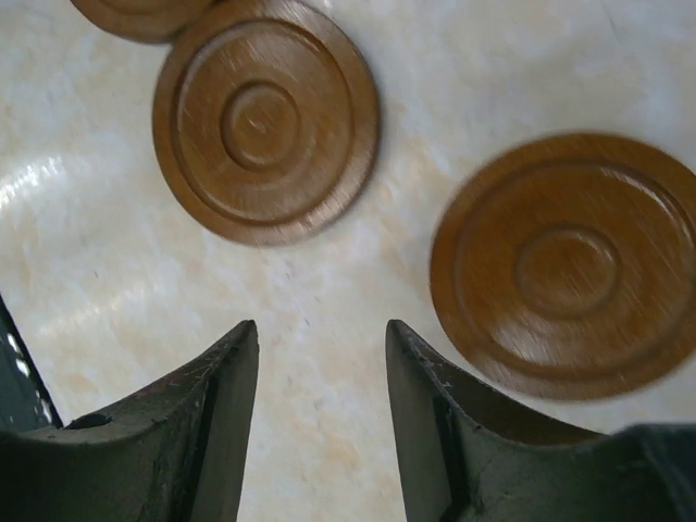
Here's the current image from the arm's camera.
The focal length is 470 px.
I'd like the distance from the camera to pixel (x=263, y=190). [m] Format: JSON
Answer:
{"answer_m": 0.218}
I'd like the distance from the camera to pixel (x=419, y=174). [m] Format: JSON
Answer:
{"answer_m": 0.206}
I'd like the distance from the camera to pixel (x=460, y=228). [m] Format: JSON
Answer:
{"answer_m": 0.196}
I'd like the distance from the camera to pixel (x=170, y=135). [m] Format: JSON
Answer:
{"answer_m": 0.222}
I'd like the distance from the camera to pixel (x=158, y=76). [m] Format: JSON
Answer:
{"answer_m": 0.228}
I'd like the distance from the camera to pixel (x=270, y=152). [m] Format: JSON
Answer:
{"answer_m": 0.215}
